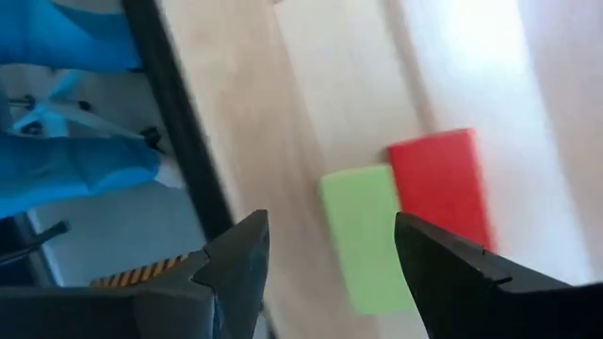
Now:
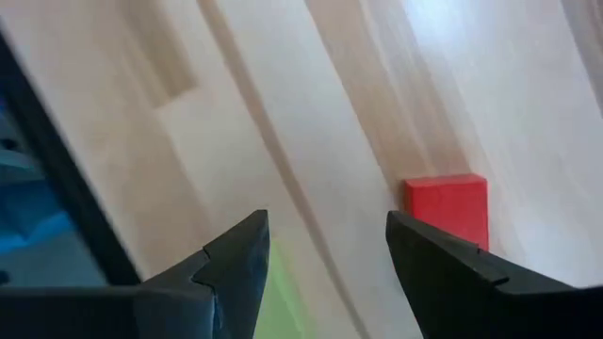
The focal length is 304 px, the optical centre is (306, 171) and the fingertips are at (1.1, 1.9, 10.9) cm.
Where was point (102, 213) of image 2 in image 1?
[201, 139]
